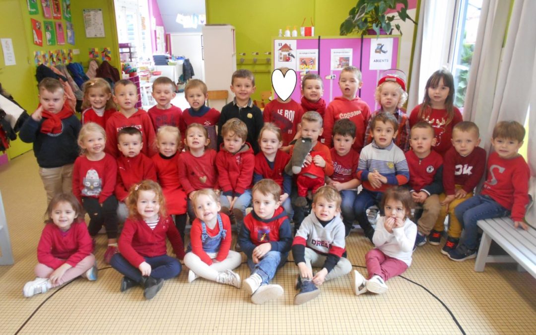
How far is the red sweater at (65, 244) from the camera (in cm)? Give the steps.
Endpoints: (37, 245), (92, 245)
Real size ≈ 29.6 cm
Apparent size = 92 − 37 = 55 px
Focal length ≈ 380 px
Distance = focal length × real size / apparent size = 380 × 29.6 / 55 = 204.5 cm
